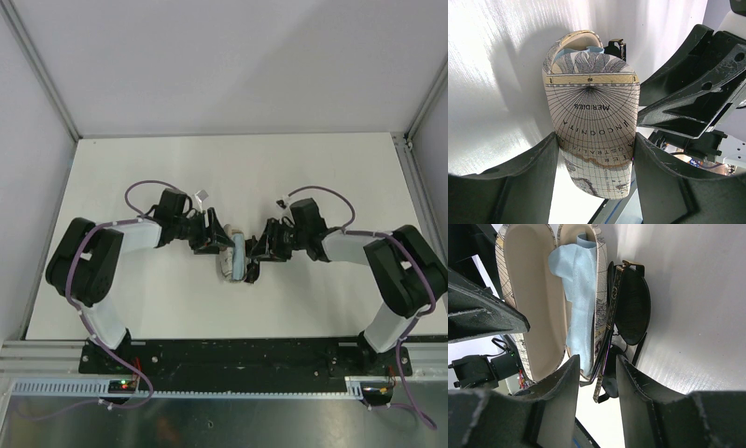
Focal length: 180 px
How much further along its pointing direction must the tool tip go to reach the level of the open map-printed case seen at (534, 294), in centimetres? Answer: 5.2
Which direction and how far sideways to align the fingertips with the sunglasses seen at (634, 313), in centimetres? Use signs: + is right. Answer: 2.7
Sideways distance, fingertips to the light blue cloth seen at (580, 285), in centimetres? Use signs: + is right. Answer: -1.3
Ignoring left-right and up-down, how far ahead of the fingers along the gripper's pointing direction is the sunglasses seen at (634, 313), in centimetres? Answer: 1.8
What's the approach-axis offset to the light blue cloth seen at (580, 285) from the fingertips, in centimetres? Answer: 4.2
